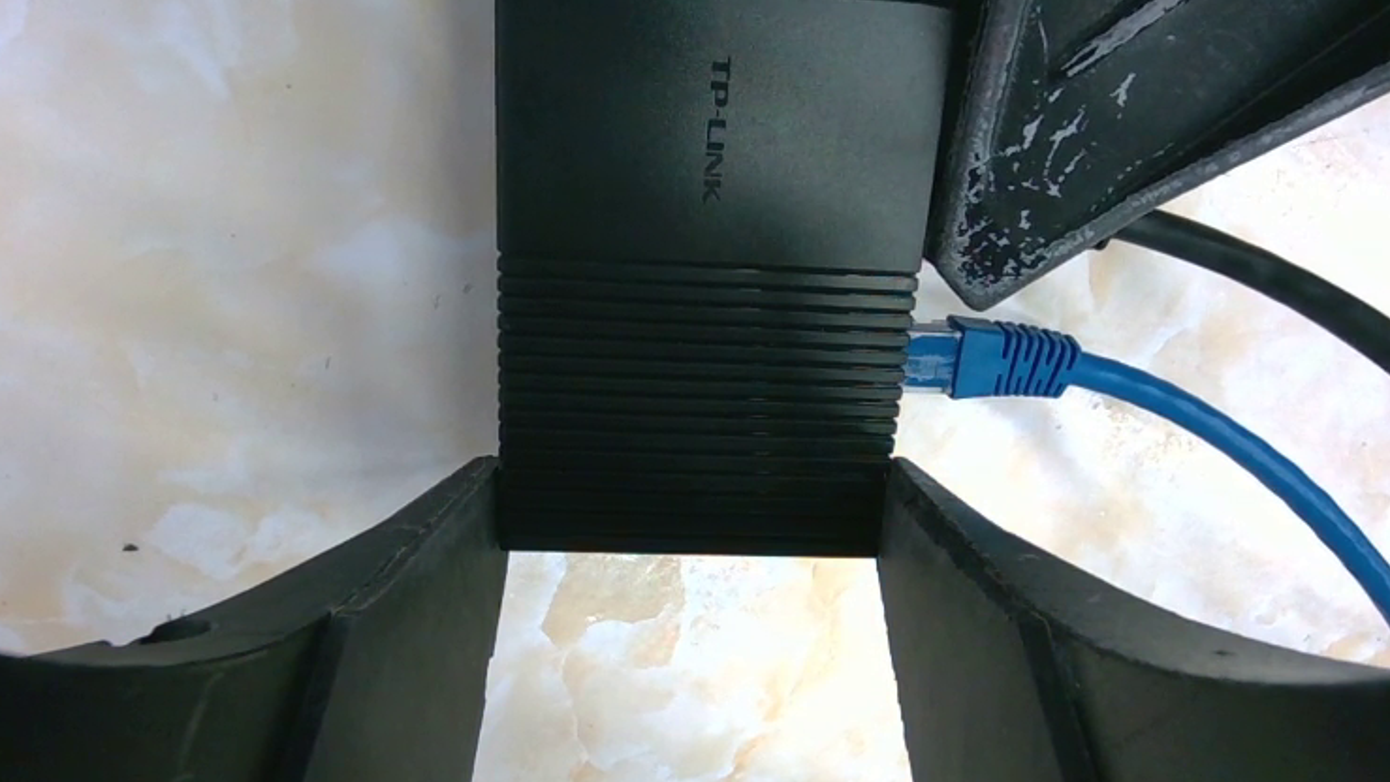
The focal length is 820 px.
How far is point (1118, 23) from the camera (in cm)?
10.2
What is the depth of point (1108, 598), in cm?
8.6
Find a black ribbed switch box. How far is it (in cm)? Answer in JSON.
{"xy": [723, 55], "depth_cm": 11.5}
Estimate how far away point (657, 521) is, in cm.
13.6
